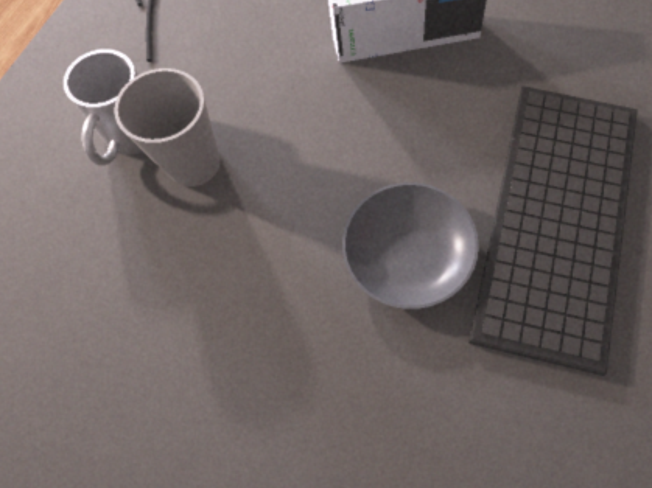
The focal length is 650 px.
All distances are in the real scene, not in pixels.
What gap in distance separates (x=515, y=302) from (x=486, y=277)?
0.122ft

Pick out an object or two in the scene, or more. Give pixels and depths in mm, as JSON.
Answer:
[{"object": "cup", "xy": [164, 115], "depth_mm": 682}, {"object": "keyboard", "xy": [557, 232], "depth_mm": 634}, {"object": "bowl", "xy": [410, 244], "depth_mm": 656}]

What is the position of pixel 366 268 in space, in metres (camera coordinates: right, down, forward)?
(0.041, 0.024, 0.645)

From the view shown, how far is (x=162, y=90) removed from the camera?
65.5 cm

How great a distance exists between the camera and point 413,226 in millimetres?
663

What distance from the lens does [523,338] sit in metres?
0.59

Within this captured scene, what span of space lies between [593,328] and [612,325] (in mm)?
21

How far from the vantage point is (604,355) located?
58.4 cm

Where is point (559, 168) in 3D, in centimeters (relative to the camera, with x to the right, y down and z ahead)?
(24.6, -7.9, 65.7)

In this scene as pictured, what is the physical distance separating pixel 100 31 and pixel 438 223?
0.47 m

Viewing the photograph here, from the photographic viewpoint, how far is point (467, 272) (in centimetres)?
61.6

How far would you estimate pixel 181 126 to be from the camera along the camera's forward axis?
27.71 inches

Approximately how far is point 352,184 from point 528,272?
0.21m

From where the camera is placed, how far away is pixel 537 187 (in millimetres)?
651

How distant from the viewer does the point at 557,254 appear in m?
0.62
